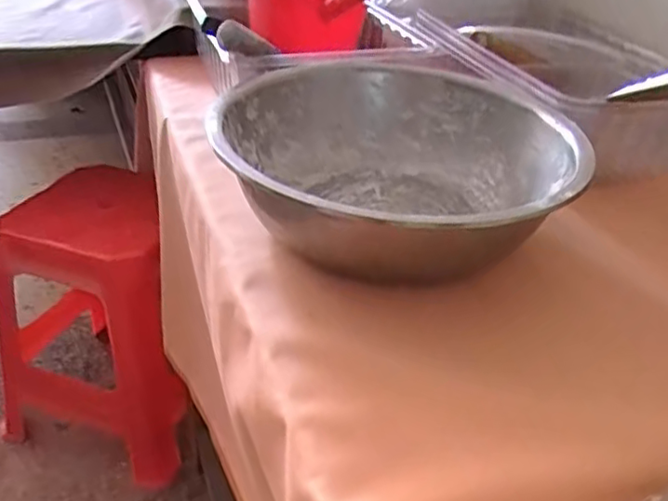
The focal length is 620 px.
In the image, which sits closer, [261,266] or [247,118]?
[261,266]

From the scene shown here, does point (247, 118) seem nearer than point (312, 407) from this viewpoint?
No

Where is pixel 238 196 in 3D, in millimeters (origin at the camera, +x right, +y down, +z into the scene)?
(-98, -55, 636)

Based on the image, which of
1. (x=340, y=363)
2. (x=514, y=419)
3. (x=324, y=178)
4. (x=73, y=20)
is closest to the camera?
(x=514, y=419)

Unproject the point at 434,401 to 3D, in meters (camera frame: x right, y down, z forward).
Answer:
(0.068, 0.101, 0.417)

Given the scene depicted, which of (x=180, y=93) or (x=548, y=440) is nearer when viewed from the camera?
(x=548, y=440)

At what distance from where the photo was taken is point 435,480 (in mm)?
370

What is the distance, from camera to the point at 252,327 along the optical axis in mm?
489

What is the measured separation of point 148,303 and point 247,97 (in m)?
0.498

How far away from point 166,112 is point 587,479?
678 millimetres

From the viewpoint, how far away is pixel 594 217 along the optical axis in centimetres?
60.1

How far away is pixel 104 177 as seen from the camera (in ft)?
3.626

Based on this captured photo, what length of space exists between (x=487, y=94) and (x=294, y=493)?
0.473 m

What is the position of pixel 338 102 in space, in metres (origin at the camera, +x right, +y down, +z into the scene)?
(0.005, -0.167, 0.703)

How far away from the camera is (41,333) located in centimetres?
122.6

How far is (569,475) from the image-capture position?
1.235 ft

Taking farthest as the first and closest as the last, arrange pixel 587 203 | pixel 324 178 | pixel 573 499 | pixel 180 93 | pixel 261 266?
pixel 180 93, pixel 324 178, pixel 587 203, pixel 261 266, pixel 573 499

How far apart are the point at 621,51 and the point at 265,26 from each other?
510mm

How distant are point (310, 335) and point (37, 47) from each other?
83.1cm

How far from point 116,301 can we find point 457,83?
2.118 feet

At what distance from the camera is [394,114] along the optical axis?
72.6cm

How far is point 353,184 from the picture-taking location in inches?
27.52

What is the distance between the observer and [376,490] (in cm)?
36.7
